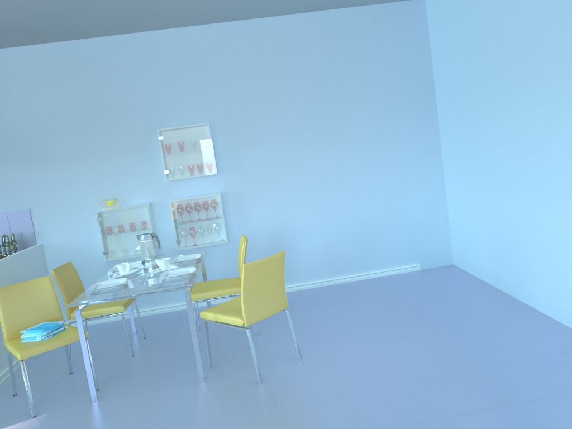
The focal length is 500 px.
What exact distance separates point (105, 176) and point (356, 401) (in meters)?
3.03

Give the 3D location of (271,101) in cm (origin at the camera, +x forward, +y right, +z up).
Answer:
(448, -13, 102)

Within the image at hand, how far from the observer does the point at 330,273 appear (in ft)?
15.4

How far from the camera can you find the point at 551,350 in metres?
2.72

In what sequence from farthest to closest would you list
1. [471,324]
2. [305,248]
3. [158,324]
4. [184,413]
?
[305,248] → [158,324] → [471,324] → [184,413]

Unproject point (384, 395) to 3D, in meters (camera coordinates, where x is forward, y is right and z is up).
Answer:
(2.50, 0.49, -0.91)

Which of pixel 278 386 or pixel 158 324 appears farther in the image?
pixel 158 324

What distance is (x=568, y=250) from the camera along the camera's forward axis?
288 cm

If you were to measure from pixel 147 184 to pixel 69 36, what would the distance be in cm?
138

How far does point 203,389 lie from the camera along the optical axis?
2.86 metres

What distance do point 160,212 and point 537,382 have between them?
128 inches

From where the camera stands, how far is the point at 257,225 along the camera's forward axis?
4.58 m

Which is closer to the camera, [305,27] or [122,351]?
[122,351]

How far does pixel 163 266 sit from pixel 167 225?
115cm

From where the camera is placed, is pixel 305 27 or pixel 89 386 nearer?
pixel 89 386

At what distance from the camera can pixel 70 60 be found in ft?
14.0

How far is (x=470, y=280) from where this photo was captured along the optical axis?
422 centimetres

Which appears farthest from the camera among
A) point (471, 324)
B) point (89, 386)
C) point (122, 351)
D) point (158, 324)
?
point (158, 324)

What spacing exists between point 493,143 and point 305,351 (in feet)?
6.62

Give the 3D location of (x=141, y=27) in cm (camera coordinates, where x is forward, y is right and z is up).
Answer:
(418, -122, 158)

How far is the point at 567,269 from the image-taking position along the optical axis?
9.57ft

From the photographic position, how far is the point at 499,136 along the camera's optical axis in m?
3.52

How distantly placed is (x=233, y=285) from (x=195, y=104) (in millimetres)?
1740
